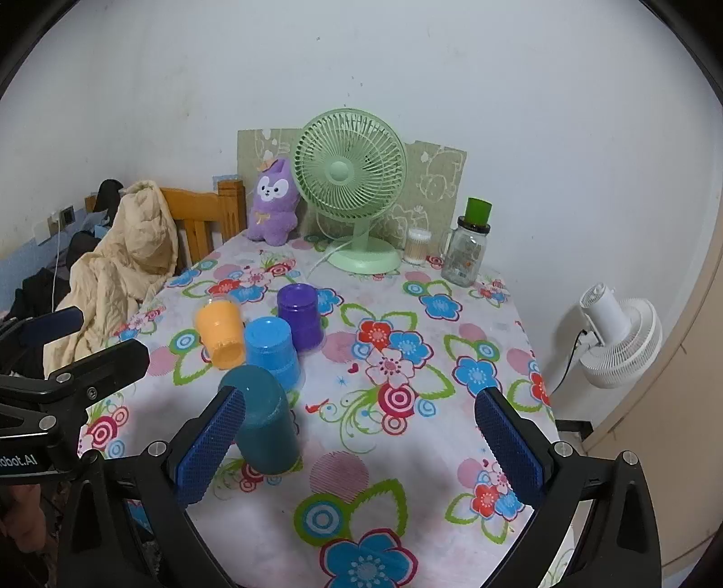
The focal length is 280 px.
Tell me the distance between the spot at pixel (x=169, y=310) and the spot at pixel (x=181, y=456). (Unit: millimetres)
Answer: 456 mm
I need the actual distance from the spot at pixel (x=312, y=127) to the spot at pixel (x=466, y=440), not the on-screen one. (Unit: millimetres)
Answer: 530 mm
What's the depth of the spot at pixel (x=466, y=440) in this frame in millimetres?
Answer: 283 mm
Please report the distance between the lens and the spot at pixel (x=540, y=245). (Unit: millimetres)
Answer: 617 mm
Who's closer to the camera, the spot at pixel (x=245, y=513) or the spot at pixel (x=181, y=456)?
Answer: the spot at pixel (x=181, y=456)
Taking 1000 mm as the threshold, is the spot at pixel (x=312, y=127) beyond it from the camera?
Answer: no
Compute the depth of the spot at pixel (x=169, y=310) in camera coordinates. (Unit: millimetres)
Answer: 413 mm
